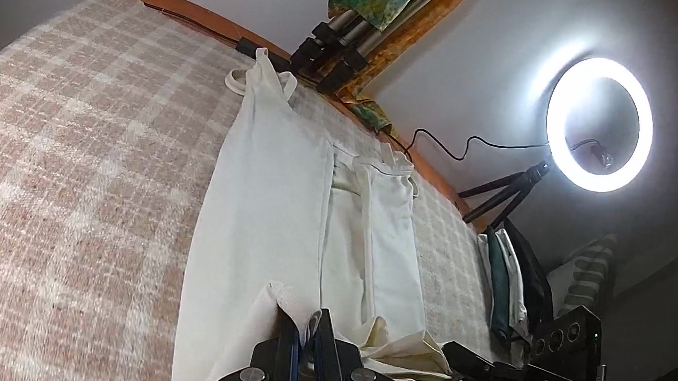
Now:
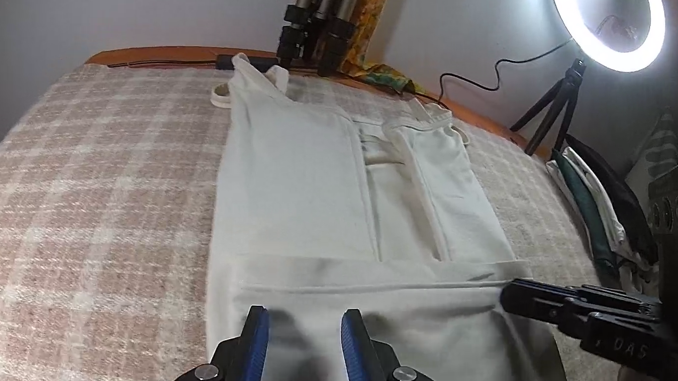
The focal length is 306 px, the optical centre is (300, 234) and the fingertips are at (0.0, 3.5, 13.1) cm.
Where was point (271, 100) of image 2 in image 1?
[276, 103]
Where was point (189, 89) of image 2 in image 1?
[208, 60]
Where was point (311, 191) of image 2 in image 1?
[285, 194]
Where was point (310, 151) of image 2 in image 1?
[293, 160]
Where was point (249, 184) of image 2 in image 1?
[242, 170]
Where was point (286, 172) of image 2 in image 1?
[271, 171]
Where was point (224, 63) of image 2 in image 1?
[244, 47]
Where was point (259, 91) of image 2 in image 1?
[269, 90]
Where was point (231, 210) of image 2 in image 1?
[223, 187]
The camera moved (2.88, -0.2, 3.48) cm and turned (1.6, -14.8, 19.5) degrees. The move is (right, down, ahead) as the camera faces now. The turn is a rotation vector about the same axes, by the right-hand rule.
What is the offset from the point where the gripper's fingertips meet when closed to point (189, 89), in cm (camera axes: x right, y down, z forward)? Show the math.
Match in image 1: (208, 60)
Lens distortion: too large to triangulate
Estimated depth ≈ 23.5 cm
Right of the camera ≈ -9.8 cm
Down from the camera ≈ -12.8 cm
From the fingertips = (right, down, depth) - fingertips = (-9.8, -12.8, 23.5) - (0.0, 3.5, 13.1) = (-9.8, -16.3, 10.4) cm
Would closing now pinch that exact spot? no
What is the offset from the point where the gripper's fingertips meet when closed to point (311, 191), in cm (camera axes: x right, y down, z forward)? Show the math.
Match in image 1: (285, 194)
Lens distortion: small
Corrected for the turn = (285, 194) rotated by (-1.6, 14.8, -19.5) degrees = (352, 196)
Disparity in x = 352 - 311 = 41 px
Pixels from centre = 352 - 300 = 52 px
Depth = (focal length * move right - pixels from centre * move ahead) / disparity = (306 * 2.88 - 52 * 3.48) / 41 = (881.28 - 180.96) / 41 = 700.32 / 41 = 17.1 cm
Right of the camera = (x - centre x) * depth / focal length = (311 - 300) * 17.1 / 306 = 0.6 cm
Down from the camera = (y - centre y) * depth / focal length = (191 - 234) * 17.1 / 306 = -2.4 cm
From the fingertips = (right, down, depth) - fingertips = (0.6, -2.4, 17.1) - (0.0, 3.5, 13.1) = (0.6, -5.9, 4.0) cm
Would closing now pinch that exact spot? no
